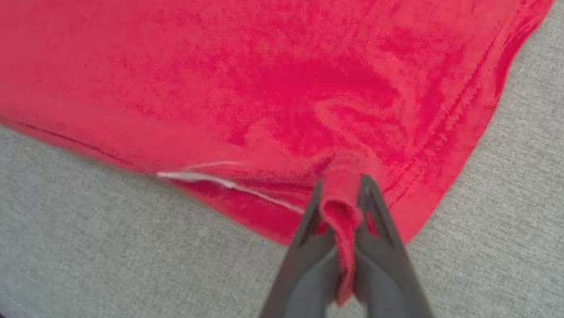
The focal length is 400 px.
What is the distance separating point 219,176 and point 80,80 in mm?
89

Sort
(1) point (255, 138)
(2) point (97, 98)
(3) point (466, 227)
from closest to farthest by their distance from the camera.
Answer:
(3) point (466, 227)
(1) point (255, 138)
(2) point (97, 98)

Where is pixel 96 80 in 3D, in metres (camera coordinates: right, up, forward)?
(-0.085, 0.036, 0.196)

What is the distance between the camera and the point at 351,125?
156 mm

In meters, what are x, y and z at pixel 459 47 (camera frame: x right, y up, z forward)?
(0.072, 0.045, 0.156)

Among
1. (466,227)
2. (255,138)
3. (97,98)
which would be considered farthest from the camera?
(97,98)

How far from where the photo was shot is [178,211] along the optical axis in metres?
0.177

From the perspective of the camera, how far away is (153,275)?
174mm

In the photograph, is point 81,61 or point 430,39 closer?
point 430,39

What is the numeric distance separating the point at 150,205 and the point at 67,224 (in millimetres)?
40

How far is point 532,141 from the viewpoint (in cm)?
14.4

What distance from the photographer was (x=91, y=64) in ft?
0.654

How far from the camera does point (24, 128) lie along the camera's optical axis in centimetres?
20.3

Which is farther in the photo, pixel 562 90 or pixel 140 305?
pixel 140 305

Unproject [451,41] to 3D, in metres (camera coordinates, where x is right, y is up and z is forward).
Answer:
(0.069, 0.048, 0.157)

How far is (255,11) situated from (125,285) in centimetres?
13.0

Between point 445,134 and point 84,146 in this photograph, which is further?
point 84,146

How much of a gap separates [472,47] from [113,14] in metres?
0.167

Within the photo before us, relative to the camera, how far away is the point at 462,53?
0.155 m

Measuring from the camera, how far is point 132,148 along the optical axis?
7.13 inches

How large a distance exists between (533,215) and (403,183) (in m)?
0.049

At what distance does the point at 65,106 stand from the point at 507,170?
7.58 inches

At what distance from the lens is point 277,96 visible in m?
0.171
